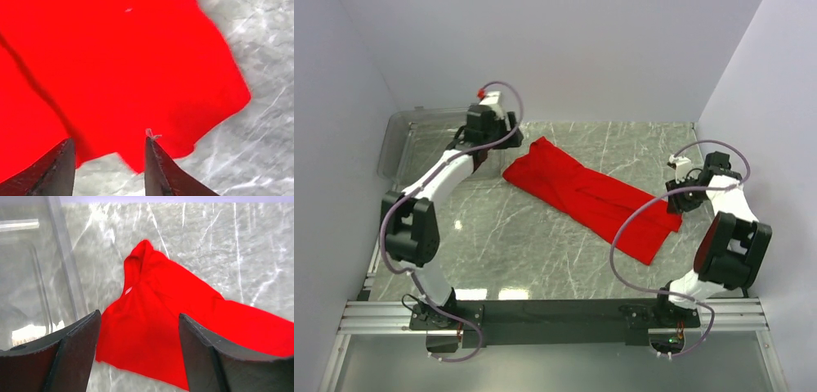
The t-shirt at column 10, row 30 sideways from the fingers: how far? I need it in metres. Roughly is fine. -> Just about 0.06 metres left.
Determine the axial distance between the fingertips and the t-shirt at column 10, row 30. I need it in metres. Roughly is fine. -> Roughly 0.08 metres.
